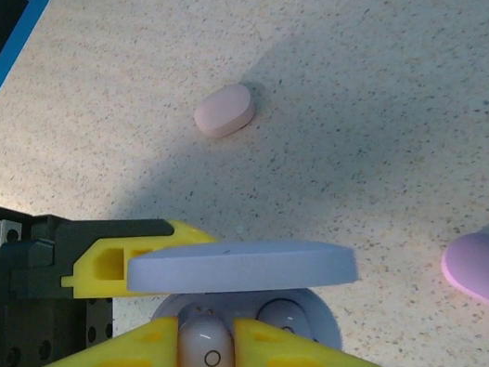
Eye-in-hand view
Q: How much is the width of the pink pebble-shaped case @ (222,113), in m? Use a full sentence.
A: In reality, the pink pebble-shaped case @ (222,113) is 0.056 m wide.
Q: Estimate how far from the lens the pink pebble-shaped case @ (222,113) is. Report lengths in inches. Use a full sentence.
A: The pink pebble-shaped case @ (222,113) appears at a camera distance of 13.7 in.
